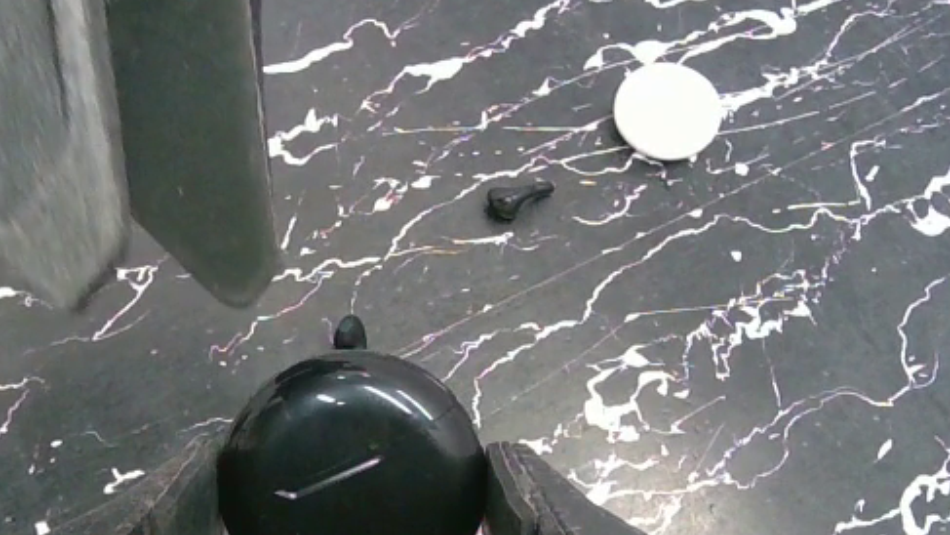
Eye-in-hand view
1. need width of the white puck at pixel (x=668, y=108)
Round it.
For the white puck at pixel (x=668, y=108), the width is 5 centimetres.
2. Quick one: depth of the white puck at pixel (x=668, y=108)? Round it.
Looking through the camera, the white puck at pixel (x=668, y=108) is about 36 centimetres away.
